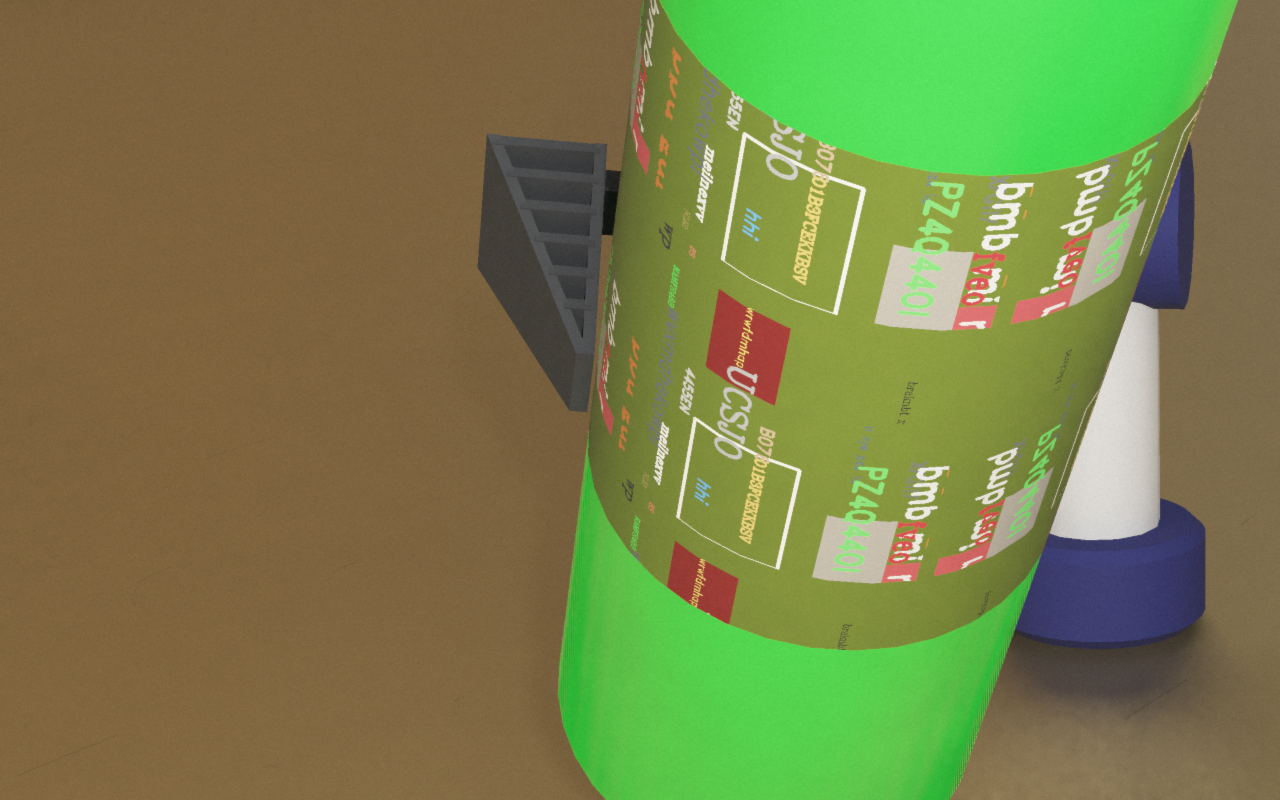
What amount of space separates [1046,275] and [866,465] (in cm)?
4.7

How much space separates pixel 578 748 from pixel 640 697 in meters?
0.040

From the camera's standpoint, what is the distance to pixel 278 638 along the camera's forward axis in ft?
2.977

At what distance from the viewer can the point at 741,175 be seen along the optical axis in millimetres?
370

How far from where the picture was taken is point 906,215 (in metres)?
0.361

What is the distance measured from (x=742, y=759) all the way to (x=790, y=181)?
5.68 inches

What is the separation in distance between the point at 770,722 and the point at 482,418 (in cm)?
72.8

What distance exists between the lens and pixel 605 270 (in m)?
1.477

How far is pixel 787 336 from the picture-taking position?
38.6 centimetres

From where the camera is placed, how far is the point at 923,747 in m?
0.476

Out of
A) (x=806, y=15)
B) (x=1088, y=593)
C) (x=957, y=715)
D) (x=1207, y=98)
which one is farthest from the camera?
(x=1207, y=98)

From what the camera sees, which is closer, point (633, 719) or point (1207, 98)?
point (633, 719)

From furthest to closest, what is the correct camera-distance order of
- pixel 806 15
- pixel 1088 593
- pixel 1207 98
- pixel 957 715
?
pixel 1207 98 > pixel 1088 593 > pixel 957 715 > pixel 806 15

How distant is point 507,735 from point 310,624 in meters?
0.138

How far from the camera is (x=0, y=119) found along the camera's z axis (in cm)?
222.2

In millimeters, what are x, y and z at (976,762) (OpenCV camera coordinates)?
(103, 111, 768)

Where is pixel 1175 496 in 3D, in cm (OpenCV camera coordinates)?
(21.4, 3.9, 100.7)

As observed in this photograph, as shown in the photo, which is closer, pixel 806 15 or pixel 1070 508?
pixel 806 15

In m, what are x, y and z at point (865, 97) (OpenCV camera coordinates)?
(0.031, -0.042, 0.347)

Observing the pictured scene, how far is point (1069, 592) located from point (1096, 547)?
18 mm

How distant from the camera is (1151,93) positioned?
13.95 inches

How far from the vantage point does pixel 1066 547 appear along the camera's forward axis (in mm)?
848
